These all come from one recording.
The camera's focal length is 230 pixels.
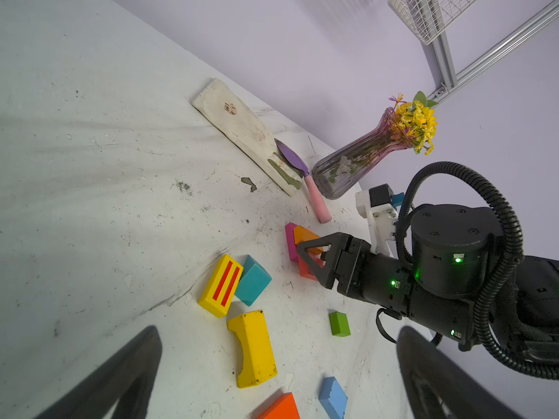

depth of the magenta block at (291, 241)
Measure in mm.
391mm

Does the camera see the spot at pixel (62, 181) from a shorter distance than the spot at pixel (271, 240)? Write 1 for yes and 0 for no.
1

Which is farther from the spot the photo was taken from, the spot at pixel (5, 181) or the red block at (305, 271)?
the red block at (305, 271)

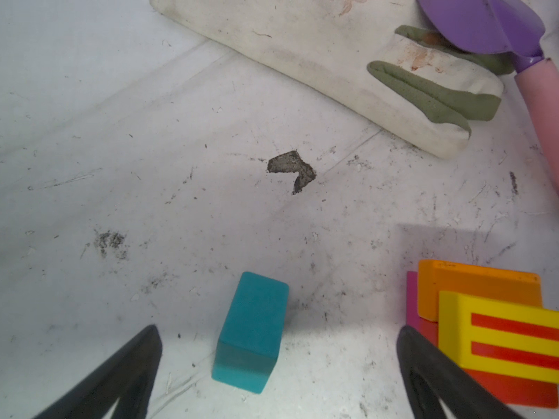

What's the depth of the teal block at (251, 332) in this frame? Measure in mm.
119mm

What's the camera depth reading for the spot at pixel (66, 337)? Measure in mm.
137mm

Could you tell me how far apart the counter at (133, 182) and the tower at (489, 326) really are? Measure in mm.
204mm

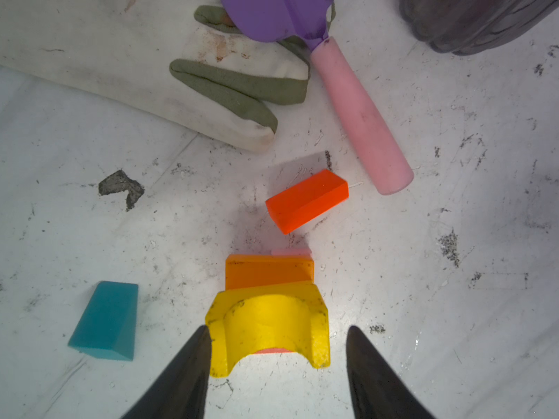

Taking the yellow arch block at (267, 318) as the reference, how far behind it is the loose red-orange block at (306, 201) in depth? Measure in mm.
27mm

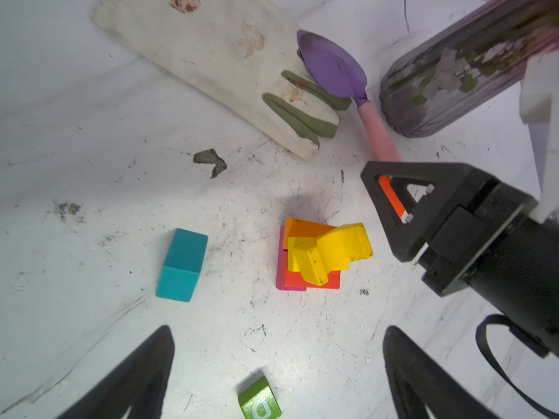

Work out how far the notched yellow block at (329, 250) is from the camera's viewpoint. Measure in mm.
197mm

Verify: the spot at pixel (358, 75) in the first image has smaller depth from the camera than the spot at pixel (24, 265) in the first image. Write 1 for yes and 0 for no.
0

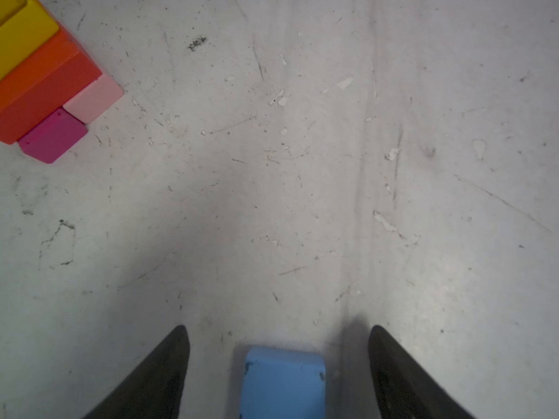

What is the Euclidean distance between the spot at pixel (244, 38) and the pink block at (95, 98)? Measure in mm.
94mm

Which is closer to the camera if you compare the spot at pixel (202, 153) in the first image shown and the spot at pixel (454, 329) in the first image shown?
the spot at pixel (454, 329) in the first image shown

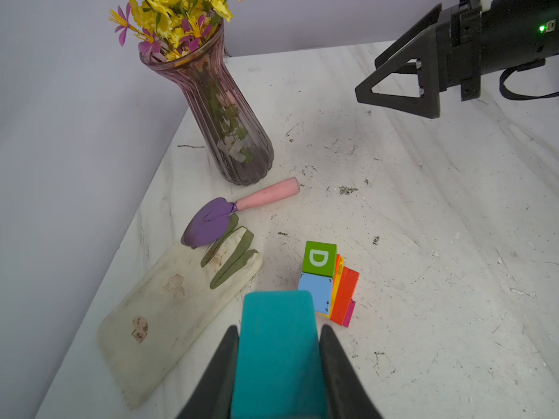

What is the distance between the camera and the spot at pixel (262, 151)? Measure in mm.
376mm

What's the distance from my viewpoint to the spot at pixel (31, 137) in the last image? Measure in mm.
322mm

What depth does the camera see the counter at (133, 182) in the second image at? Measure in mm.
153mm

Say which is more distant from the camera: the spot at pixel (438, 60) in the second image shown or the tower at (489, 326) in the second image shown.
the spot at pixel (438, 60) in the second image shown

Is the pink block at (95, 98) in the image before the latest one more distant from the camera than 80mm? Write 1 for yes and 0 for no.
1

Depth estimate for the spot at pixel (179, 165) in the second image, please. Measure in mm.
156mm

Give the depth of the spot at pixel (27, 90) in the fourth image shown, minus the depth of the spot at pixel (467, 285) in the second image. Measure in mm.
73mm

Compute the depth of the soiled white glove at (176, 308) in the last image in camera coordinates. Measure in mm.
339mm

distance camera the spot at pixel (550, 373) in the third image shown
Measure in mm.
200mm

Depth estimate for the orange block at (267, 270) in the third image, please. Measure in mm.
153mm

